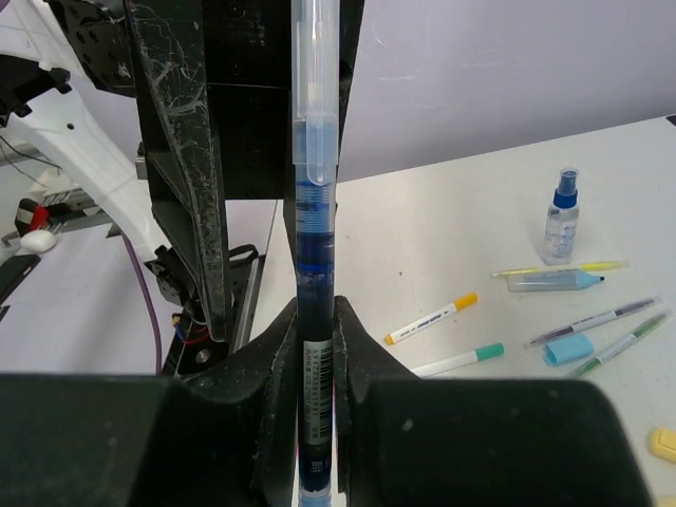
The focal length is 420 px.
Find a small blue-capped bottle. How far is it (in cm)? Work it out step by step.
Position in the image: (561, 217)
Edges: (548, 215), (578, 219)
Apparent size = sqrt((578 - 548)^2 + (219 - 215)^2) = 30 px
Physical size: about 3.2 cm
Distance = focal length * physical size / apparent size = 420 * 3.2 / 30 = 44.8 cm
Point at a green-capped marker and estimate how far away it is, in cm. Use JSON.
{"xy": [459, 361], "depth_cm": 44.7}
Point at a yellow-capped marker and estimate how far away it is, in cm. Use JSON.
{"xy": [433, 316], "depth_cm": 49.7}
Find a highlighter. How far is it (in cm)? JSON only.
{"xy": [561, 278], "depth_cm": 48.3}
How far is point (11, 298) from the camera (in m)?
0.766
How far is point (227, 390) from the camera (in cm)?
6.8
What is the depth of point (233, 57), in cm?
14.1
